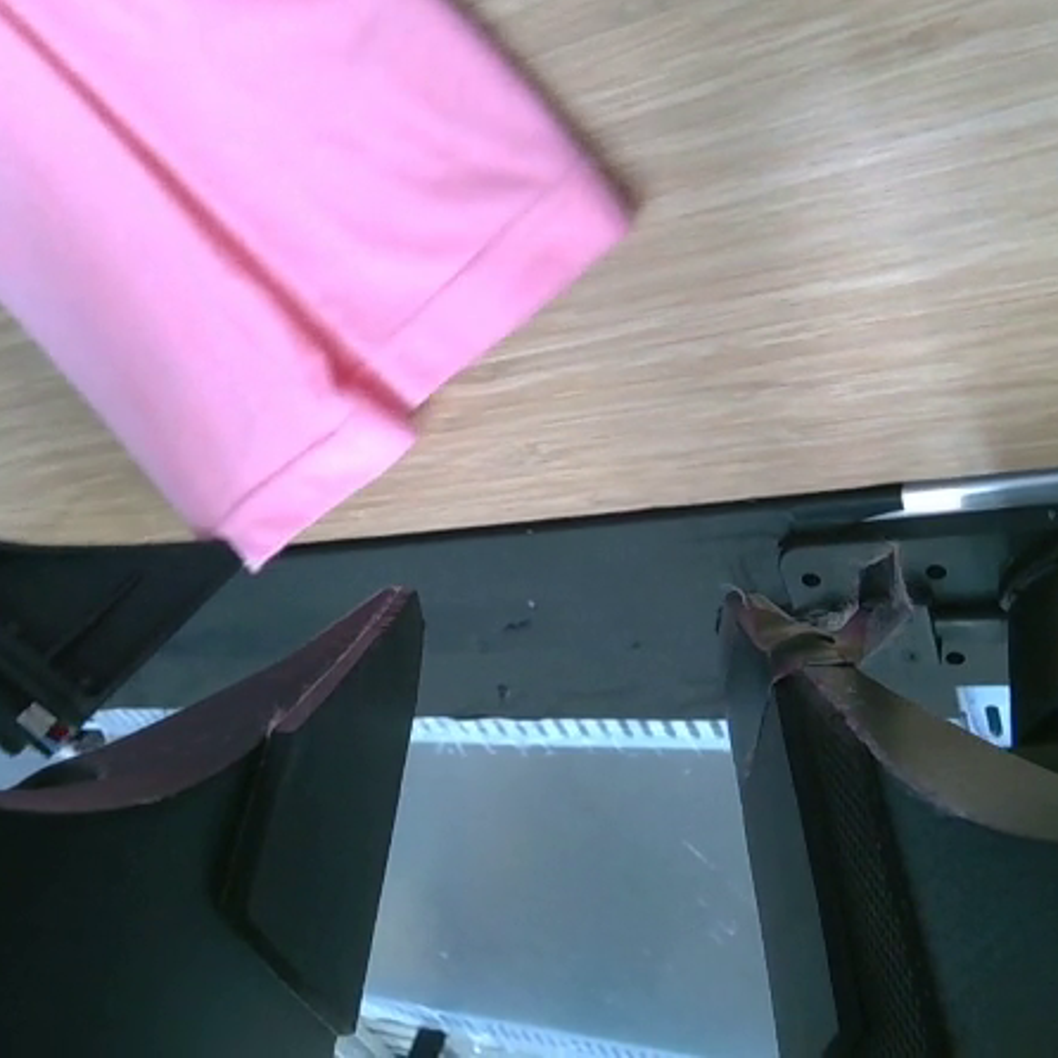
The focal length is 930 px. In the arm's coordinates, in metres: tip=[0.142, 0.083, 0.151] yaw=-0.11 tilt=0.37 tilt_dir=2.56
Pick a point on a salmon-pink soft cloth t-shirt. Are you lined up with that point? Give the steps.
Salmon-pink soft cloth t-shirt: pixel (226, 155)
Where the gripper would land: (746, 230)
Error right in the image ≈ -0.162 m
Error up in the image ≈ 0.001 m
Image right, in the arm's axes = (cos(yaw), sin(yaw)) = (cos(-0.11), sin(-0.11)) = (0.994, -0.110)
Image up, in the arm's axes = (-sin(yaw), cos(yaw)) = (0.110, 0.994)
Move = error right × image right + error up × image up = -0.162 × (0.994, -0.110) + 0.001 × (0.110, 0.994) = (-0.161, 0.019) m
Target = tip + move = (0.142, 0.083) + (-0.161, 0.019) = (-0.019, 0.102) m
Distance to move = √((-0.161)² + 0.019²) = 0.162 m
Lined up (within 0.02 m)? 0.162 ≥ 0.02, so no
